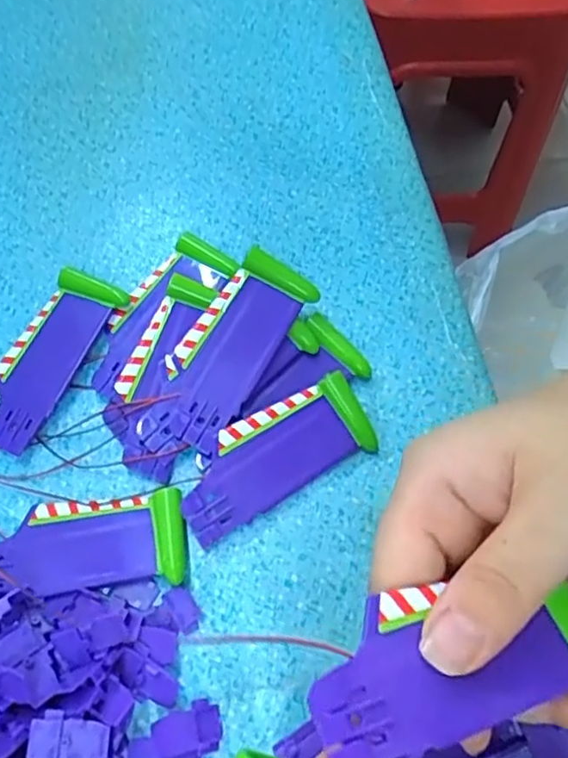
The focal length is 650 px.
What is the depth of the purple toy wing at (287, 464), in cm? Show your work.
Edge pixels: (182, 509), (362, 406)
Real span ≈ 8.9 cm
Span in pixels = √((362 - 182)² + (509 - 406)²) = 207 px
Depth = focal length · real span / span in pixels = 650 · 8.9 / 207 = 27.9 cm
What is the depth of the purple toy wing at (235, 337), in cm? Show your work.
Edge pixels: (288, 266), (172, 431)
Real span ≈ 9.0 cm
Span in pixels = √((288 - 172)² + (431 - 266)²) = 202 px
Depth = focal length · real span / span in pixels = 650 · 9.0 / 202 = 29.0 cm
